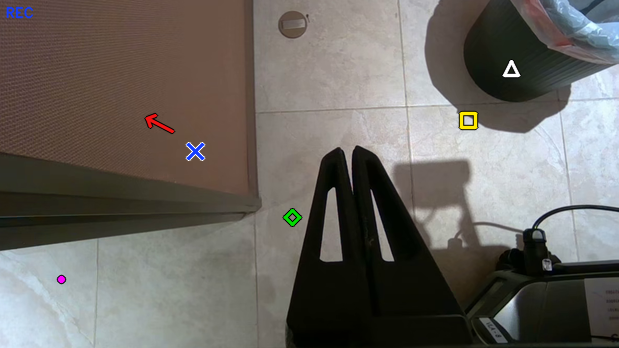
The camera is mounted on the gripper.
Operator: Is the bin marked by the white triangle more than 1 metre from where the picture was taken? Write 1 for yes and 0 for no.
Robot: 0
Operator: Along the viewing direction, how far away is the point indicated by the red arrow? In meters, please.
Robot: About 0.281 metres from the camera.
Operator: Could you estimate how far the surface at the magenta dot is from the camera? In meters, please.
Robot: About 0.653 metres.
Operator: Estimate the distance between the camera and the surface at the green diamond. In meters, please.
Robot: It's 0.654 metres away.
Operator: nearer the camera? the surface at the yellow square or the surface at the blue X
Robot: The surface at the blue X.
